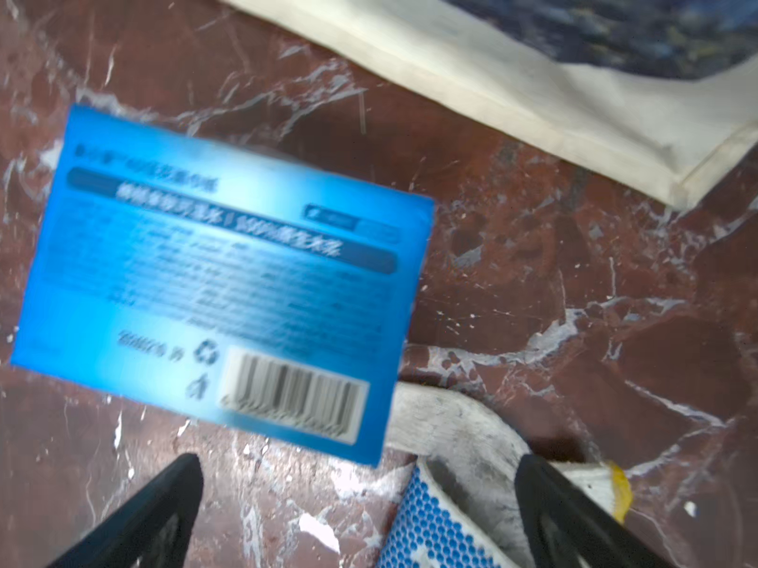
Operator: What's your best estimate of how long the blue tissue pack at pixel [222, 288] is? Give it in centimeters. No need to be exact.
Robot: It's 13 cm long.
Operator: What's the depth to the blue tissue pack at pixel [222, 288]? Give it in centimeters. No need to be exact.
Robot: Around 11 cm.
